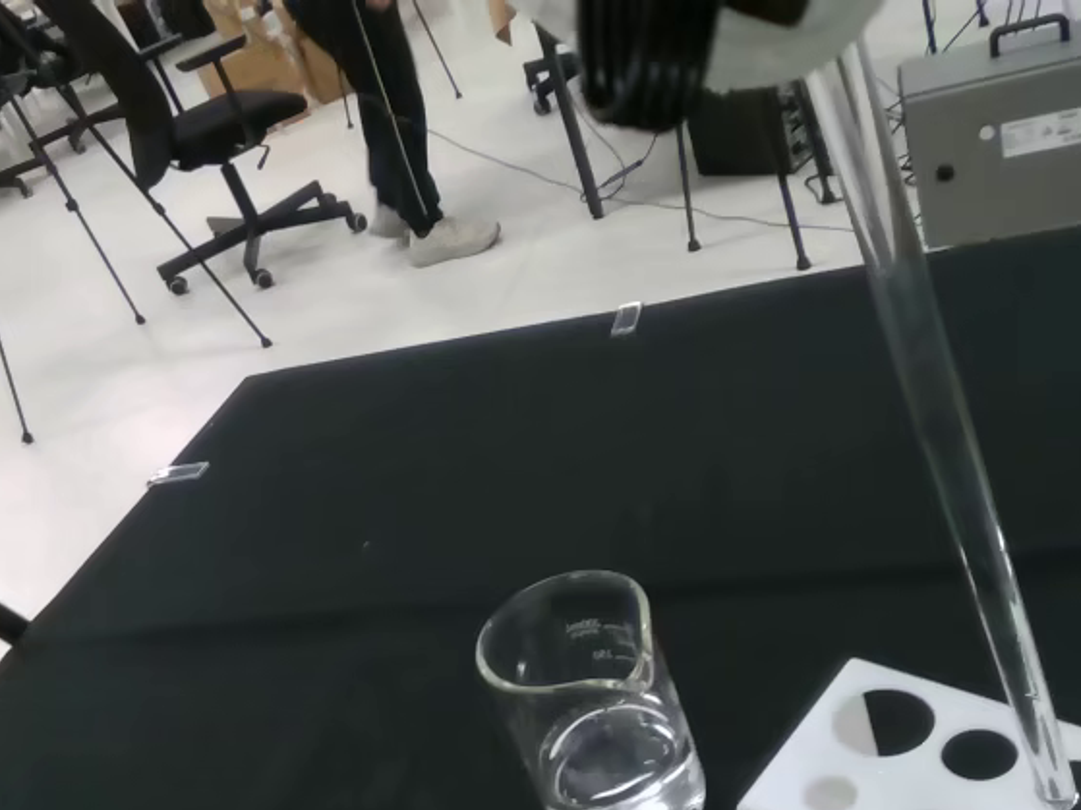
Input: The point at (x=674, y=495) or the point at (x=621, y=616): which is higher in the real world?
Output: the point at (x=621, y=616)
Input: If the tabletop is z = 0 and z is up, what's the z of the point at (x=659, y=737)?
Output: roughly 4.9 cm
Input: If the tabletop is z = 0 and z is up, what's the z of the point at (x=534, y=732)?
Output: roughly 7.4 cm
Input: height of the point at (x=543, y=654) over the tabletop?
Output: roughly 6.8 cm
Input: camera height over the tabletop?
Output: roughly 36.7 cm
